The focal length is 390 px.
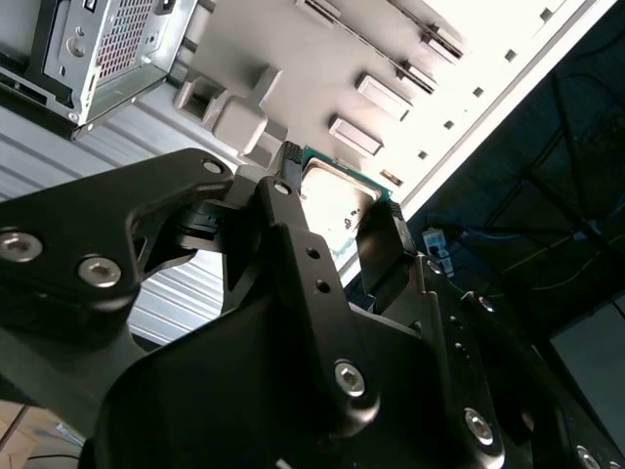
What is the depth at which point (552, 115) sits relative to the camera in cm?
116.9

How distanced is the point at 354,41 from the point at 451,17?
3.50 inches

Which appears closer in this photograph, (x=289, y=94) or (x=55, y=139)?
(x=289, y=94)

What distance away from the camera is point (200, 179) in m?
0.10

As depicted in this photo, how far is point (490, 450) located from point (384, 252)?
7.7 centimetres

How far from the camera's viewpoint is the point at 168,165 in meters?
0.10

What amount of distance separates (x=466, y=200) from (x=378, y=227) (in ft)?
4.28

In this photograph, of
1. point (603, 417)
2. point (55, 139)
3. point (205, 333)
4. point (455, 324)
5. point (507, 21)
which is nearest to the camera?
point (205, 333)

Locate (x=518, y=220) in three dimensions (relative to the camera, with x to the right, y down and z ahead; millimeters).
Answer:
(747, -44, 1387)

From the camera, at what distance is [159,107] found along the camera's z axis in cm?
39.5

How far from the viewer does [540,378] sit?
0.10 meters

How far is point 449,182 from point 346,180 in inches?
49.74

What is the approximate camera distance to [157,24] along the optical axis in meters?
0.32

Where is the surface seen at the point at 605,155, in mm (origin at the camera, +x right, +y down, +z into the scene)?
(965, -251, 1251)

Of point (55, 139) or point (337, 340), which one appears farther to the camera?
point (55, 139)

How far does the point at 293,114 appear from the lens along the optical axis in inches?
15.22

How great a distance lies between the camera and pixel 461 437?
0.07 m

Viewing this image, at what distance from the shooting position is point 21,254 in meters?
0.06

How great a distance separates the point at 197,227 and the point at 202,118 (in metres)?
0.28

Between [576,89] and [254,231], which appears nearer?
[254,231]

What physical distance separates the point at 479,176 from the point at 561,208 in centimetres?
26.1

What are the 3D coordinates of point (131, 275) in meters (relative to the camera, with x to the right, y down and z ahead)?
(-0.032, 0.008, 0.068)

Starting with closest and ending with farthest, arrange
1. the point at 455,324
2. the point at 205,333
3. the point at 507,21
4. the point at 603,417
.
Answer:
the point at 205,333, the point at 455,324, the point at 507,21, the point at 603,417
